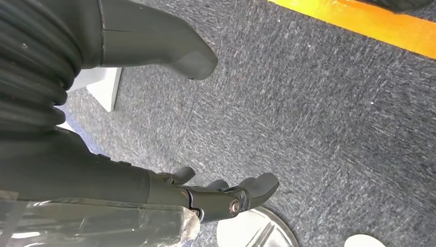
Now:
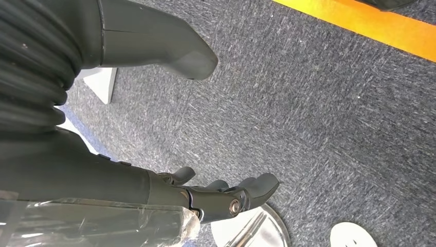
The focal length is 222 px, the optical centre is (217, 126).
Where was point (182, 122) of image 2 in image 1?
[187, 129]
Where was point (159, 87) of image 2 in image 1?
[163, 94]
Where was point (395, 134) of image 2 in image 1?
[412, 141]
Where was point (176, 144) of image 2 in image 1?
[180, 153]
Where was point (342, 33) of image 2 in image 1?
[353, 37]
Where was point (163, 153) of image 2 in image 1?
[167, 161]
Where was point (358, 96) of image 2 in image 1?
[371, 102]
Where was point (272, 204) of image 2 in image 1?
[281, 215]
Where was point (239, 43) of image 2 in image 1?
[245, 49]
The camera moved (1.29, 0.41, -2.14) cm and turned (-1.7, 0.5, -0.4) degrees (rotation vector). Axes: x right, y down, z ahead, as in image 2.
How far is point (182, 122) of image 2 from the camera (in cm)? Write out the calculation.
In image 1: (187, 129)
Lens distortion: small
With the camera's turn undone = (187, 129) rotated by (1.7, -0.5, 0.4) degrees = (185, 122)
Disparity in x = 185 - 182 = 3 px, too small to triangulate
Depth by eye ~ 91.2 cm
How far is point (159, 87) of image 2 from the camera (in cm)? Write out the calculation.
In image 1: (163, 94)
Lens distortion: small
With the camera's turn undone = (163, 94) rotated by (1.7, -0.5, 0.4) degrees = (161, 87)
Disparity in x = 161 - 159 = 2 px, too small to triangulate
Depth by eye ~ 94.6 cm
